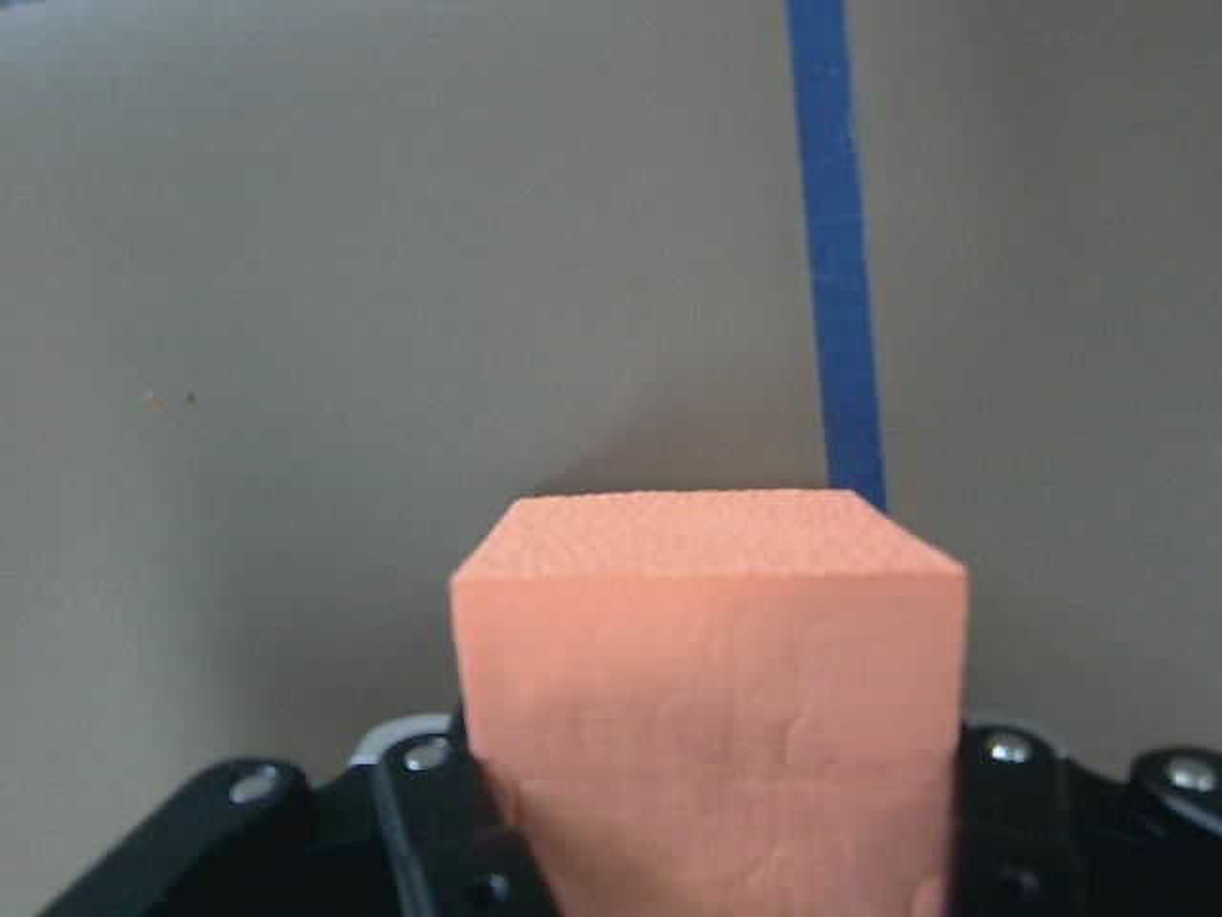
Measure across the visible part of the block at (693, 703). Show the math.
Physical span ≈ 5.8 cm
Opposite edges: (464, 703), (957, 703)
Span in the image = 957 - 464 = 493 px
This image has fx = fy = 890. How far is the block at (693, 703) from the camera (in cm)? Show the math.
Distance = focal length × physical span / span in the image = 890 × 5.8 / 493 = 10.5 cm
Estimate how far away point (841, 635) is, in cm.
10.3
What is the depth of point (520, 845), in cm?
8.7
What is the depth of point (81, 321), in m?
0.169
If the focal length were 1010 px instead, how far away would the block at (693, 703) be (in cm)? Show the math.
Distance = focal length × physical span / span in the image = 1010 × 5.8 / 493 = 11.9 cm
